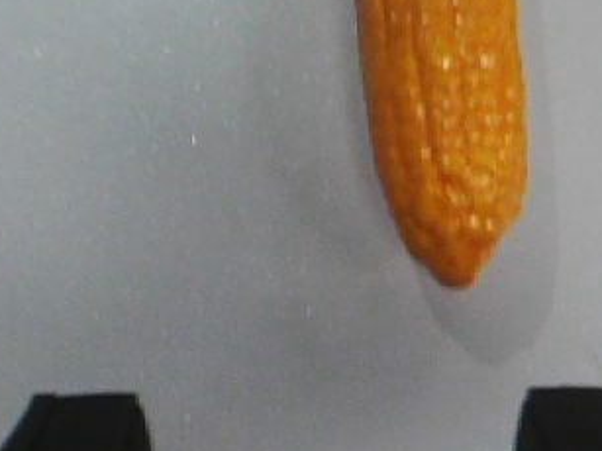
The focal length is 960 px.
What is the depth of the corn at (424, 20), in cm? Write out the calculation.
Actual span ~ 3.9 cm
Edges: (359, 25), (517, 13)
Span in pixels = sqrt((517 - 359)**2 + (25 - 13)**2) = 158 px
Distance from the camera = focal length * actual span / span in pixels = 960 * 3.9 / 158 = 23.7 cm
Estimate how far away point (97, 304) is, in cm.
26.3
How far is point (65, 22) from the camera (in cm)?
28.3
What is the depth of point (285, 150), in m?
0.270
